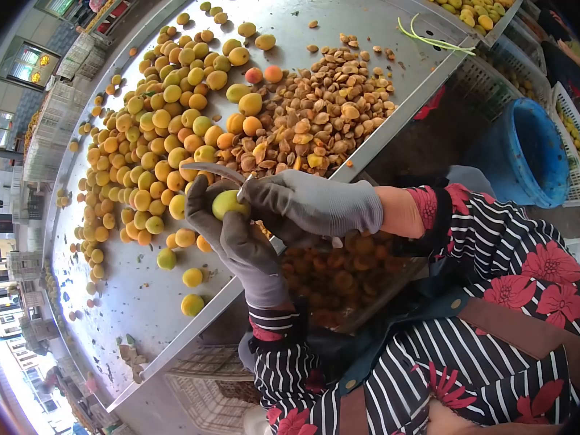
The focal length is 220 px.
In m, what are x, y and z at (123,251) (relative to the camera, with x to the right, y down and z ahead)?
(-0.482, 0.094, 0.509)

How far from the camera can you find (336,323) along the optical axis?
0.53m

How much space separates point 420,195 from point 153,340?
70.1cm

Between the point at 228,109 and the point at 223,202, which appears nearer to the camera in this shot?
the point at 223,202

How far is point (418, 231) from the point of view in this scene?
214 millimetres

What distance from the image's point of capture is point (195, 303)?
395 mm

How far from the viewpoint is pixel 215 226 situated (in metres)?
0.23

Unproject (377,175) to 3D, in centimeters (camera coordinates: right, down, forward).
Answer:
(30.4, -14.8, 73.0)

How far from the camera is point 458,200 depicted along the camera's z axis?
0.20 metres

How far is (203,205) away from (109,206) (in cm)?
55.8

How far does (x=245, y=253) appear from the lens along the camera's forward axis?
205 mm

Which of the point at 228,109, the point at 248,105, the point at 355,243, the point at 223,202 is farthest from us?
the point at 355,243

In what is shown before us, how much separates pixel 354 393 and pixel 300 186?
0.25m

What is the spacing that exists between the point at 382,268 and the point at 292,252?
240mm

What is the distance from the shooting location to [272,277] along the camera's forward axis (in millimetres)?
236

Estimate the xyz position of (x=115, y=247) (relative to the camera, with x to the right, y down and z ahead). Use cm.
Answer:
(-53.8, 9.0, 52.7)

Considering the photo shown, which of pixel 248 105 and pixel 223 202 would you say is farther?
pixel 248 105

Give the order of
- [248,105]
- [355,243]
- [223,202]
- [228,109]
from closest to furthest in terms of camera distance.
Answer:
[223,202] → [248,105] → [228,109] → [355,243]

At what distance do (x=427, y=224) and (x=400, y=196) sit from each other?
0.04m

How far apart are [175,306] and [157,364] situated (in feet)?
0.63

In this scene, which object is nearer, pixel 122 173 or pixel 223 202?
pixel 223 202

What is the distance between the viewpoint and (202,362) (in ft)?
2.37

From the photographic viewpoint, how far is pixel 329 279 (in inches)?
21.05
